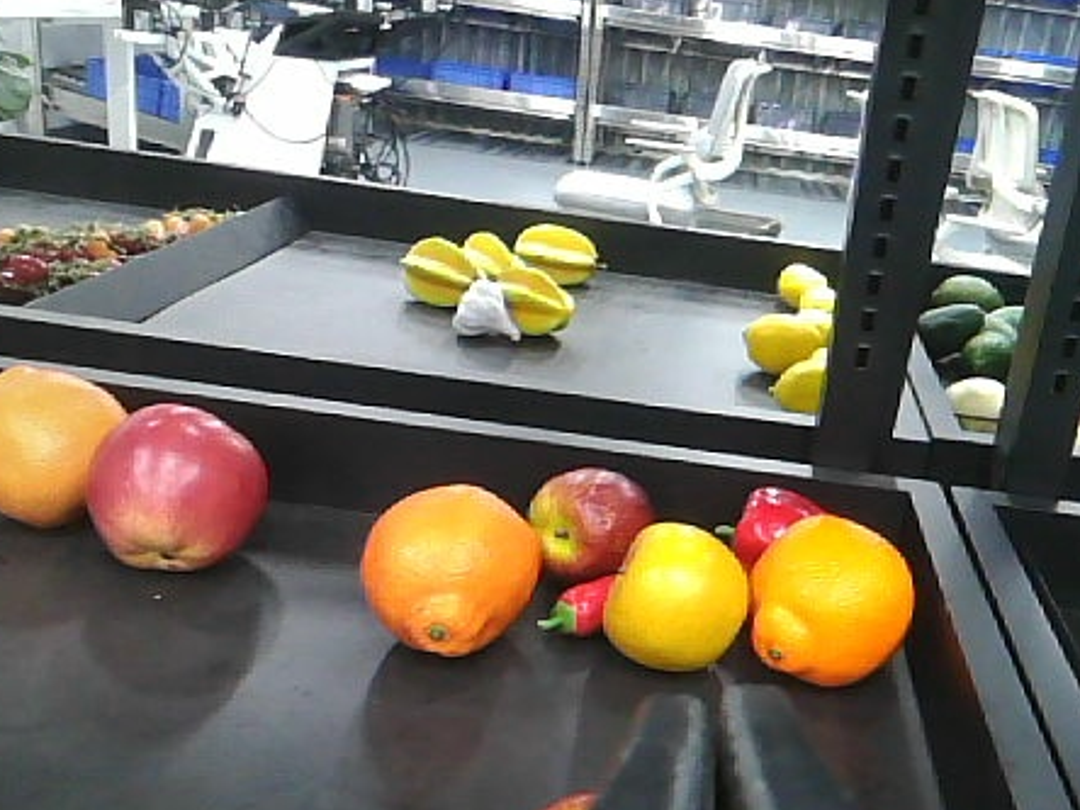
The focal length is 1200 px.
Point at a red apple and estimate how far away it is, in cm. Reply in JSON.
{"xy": [176, 480], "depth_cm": 67.8}
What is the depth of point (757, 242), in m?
1.560
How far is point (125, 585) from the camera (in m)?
0.697
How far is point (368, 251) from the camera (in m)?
1.513
